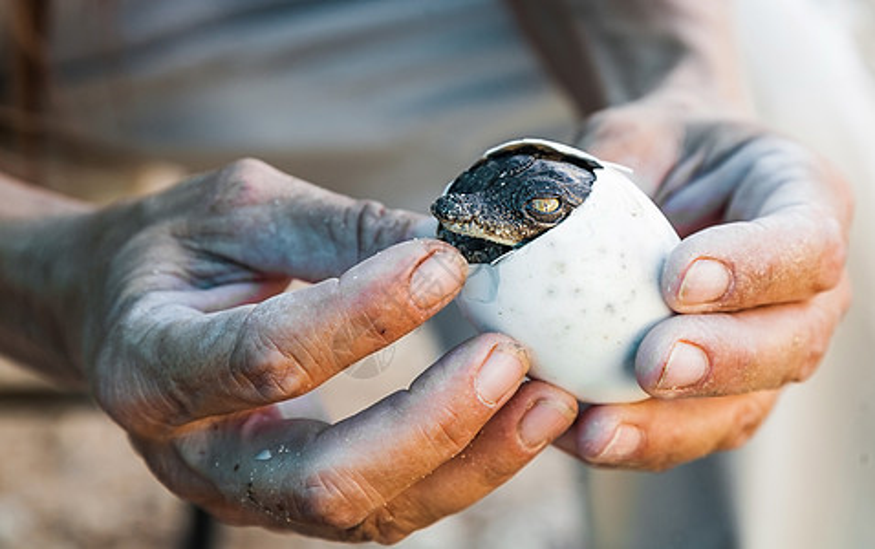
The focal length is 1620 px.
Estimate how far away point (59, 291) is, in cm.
44.0
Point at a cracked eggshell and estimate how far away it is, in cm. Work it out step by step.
Location: (581, 290)
Endpoints: (542, 379), (625, 169)
Size in pixels = √((625 − 542)² + (379 − 169)²) = 226 px
Physical size ≈ 5.0 cm
Depth = focal length × physical size / size in pixels = 1620 × 5.0 / 226 = 35.8 cm
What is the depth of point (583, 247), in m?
0.35
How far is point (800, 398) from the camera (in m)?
0.49
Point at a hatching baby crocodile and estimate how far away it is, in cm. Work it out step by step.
Location: (511, 200)
Endpoints: (438, 233), (595, 163)
Size in pixels = √((595 − 438)² + (233 − 163)²) = 172 px
Physical size ≈ 3.8 cm
Depth = focal length × physical size / size in pixels = 1620 × 3.8 / 172 = 35.8 cm
